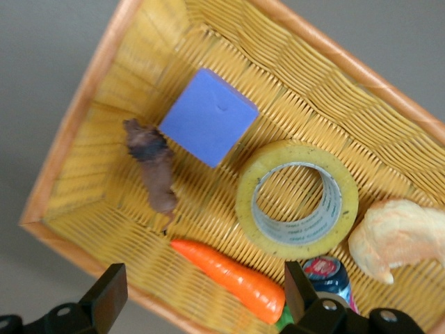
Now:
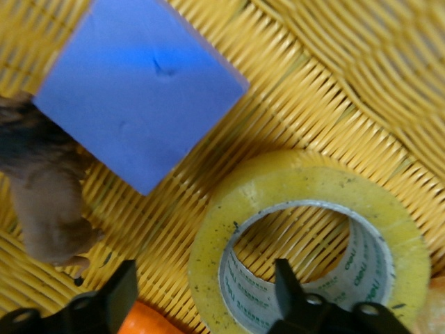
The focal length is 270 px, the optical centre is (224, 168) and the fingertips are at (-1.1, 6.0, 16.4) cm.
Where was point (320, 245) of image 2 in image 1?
[307, 195]
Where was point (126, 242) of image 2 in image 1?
[190, 207]
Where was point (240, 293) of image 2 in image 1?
[264, 223]
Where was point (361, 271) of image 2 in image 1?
[329, 202]
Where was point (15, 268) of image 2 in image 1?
[126, 228]
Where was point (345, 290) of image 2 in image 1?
[322, 215]
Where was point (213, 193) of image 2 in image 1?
[240, 171]
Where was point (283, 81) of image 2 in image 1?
[274, 101]
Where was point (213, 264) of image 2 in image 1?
[248, 202]
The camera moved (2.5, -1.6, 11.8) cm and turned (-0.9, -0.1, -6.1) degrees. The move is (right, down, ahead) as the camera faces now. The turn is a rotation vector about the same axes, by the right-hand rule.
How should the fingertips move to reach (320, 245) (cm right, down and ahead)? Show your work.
Same point in image 1: (307, 195)
Lens distortion: small
Corrected for the turn = (307, 195) rotated by (0.9, 0.1, 6.1) degrees = (304, 199)
Parallax in y = 199 - 245 = -46 px
Pixels from centre = 199 - 168 = 31 px
Depth = (focal length × move down - pixels from centre × move ahead) / parallax = (270 × (-1.6) - 31 × 11.8) / (-46) = (-432 - 365.8) / (-46) = -797.8 / (-46) = 17.3 cm
Right of the camera = (x - centre x) × depth / focal length = (320 - 224) × 17.3 / 270 = 6.2 cm
Down from the camera = (y - centre y) × depth / focal length = (245 - 168) × 17.3 / 270 = 4.9 cm
Offset = (right, down, depth) - fingertips = (6.2, 4.9, 17.3) - (-1.1, 6.0, 16.4) = (7.3, -1.1, 0.9) cm
Between the fingers? no
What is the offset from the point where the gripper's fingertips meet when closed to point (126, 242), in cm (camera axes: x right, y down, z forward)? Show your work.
Same point in image 1: (190, 207)
Lens distortion: small
Corrected for the turn = (190, 207) rotated by (0.9, 0.1, 6.1) degrees = (187, 199)
Parallax in x = 187 - 126 = 61 px
Pixels from centre = 187 - 224 = -37 px
Depth = (focal length × move right - pixels from centre × move ahead) / parallax = (270 × 2.5 - (-37) × 11.8) / 61 = (675 - (-436.6)) / 61 = 1111.6 / 61 = 18.2 cm
Right of the camera = (x - centre x) × depth / focal length = (126 - 224) × 18.2 / 270 = -6.6 cm
Down from the camera = (y - centre y) × depth / focal length = (242 - 168) × 18.2 / 270 = 5.0 cm
Offset = (right, down, depth) - fingertips = (-6.6, 5.0, 18.2) - (-1.1, 6.0, 16.4) = (-5.5, -1.0, 1.8) cm
Between the fingers? no
